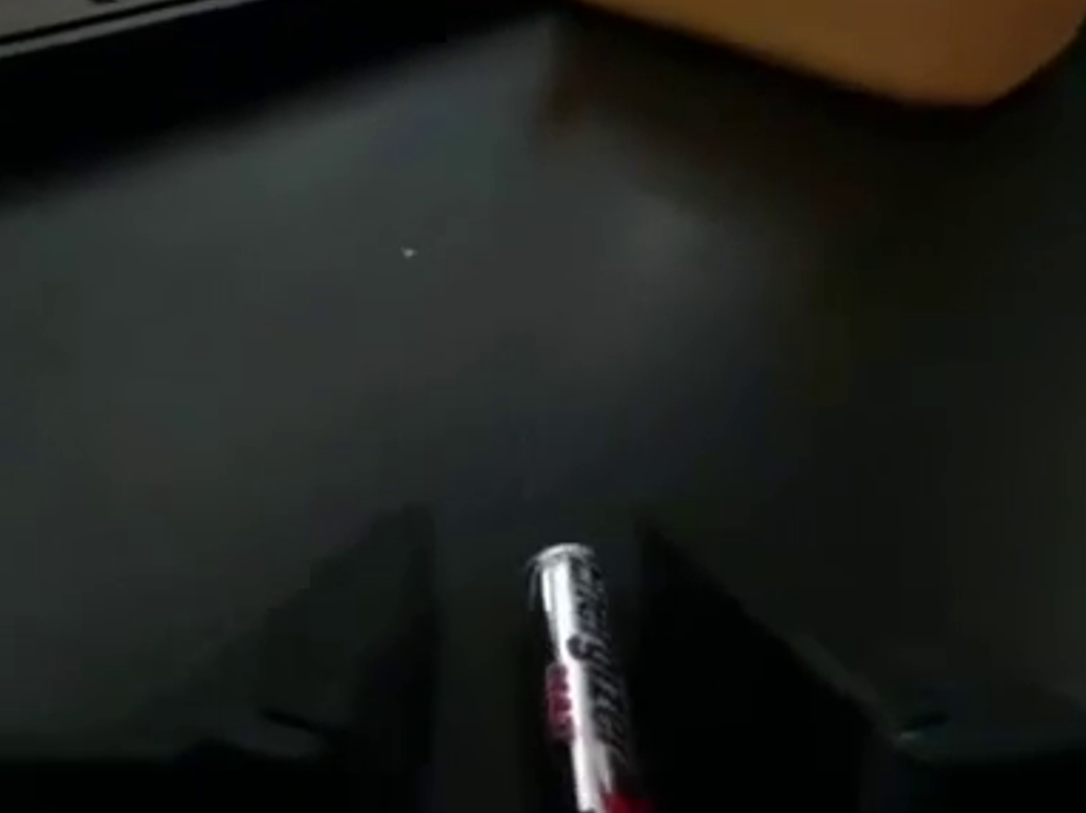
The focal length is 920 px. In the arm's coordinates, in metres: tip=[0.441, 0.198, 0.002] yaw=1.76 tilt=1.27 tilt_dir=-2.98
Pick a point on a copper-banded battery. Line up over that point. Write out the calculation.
Copper-banded battery: pixel (575, 584)
Where the gripper would land: (537, 542)
Gap right in the image ~ 0.002 m
Gap up in the image ~ -0.010 m
Image right, in the arm's axes = (cos(yaw), sin(yaw)) = (cos(1.76), sin(1.76)) = (-0.188, 0.982)
Image up, in the arm's axes = (-sin(yaw), cos(yaw)) = (-0.982, -0.188)
Move = gap right * image right + gap up * image up = 0.002 * (-0.188, 0.982) + (-0.010) * (-0.982, -0.188) = (0.009, 0.004) m
Goal = tip + move = (0.441, 0.198) + (0.009, 0.004) = (0.450, 0.202) m
Length of the move = sqrt(0.009**2 + 0.004**2) = 0.010 m
Lined up before moving (within 0.02 m)? 0.010 < 0.02, so yes
